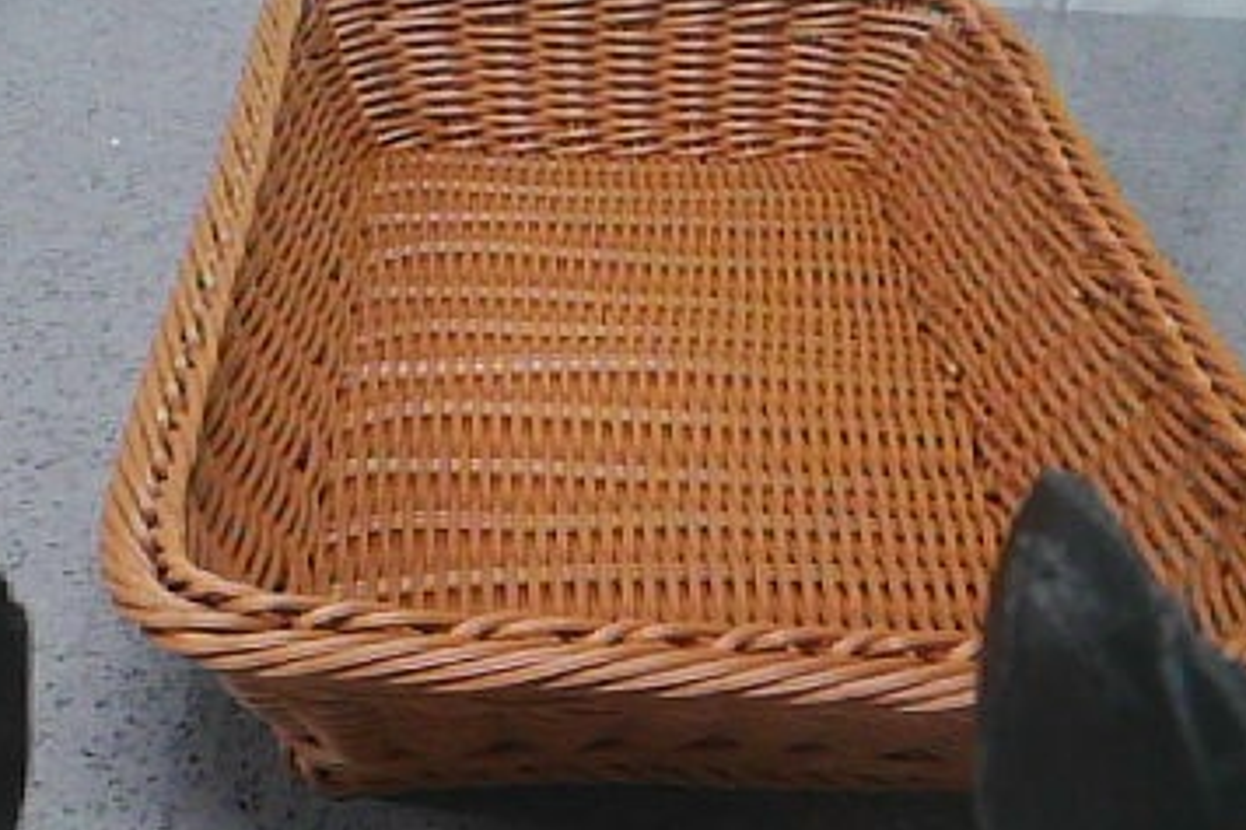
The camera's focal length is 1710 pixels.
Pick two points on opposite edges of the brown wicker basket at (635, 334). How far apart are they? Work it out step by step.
Actual size: about 24.3 cm
Opposite edges: (145, 376), (1244, 376)
Size in pixels = 1244 - 145 = 1099 px
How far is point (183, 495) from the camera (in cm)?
32.6
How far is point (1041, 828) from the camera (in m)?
0.101
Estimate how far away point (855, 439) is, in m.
0.454
